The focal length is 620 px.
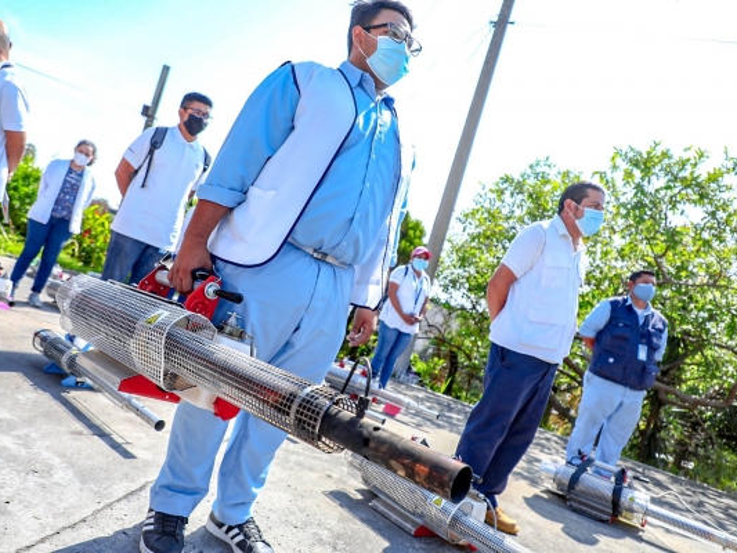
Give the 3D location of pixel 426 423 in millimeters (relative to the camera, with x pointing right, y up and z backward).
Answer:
(629, -1597, -6716)

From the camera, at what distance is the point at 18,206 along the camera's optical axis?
42.9 feet

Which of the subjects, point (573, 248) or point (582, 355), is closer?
point (573, 248)

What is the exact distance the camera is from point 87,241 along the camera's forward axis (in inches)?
540

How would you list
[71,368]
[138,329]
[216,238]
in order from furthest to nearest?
[71,368] → [216,238] → [138,329]

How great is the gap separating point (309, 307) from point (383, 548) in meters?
1.27

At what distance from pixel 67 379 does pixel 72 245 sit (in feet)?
35.8

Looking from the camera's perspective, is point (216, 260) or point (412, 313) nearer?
point (216, 260)

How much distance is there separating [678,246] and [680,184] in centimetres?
105

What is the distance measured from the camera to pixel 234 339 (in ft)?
6.37

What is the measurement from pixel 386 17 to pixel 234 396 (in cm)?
160

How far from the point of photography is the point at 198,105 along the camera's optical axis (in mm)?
4646

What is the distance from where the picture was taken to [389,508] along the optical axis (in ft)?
10.7

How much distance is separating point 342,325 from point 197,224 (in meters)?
0.69

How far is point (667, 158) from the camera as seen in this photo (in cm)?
1059

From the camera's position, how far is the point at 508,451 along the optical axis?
3634mm

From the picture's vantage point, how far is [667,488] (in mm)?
6560

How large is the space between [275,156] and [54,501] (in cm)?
152

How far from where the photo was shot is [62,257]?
1288cm

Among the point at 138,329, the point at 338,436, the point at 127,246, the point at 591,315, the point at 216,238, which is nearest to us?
the point at 338,436

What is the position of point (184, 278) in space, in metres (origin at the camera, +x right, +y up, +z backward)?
(-0.65, -0.01, -2.18)

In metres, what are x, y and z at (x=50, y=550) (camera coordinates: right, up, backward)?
(-1.02, -0.88, -1.97)
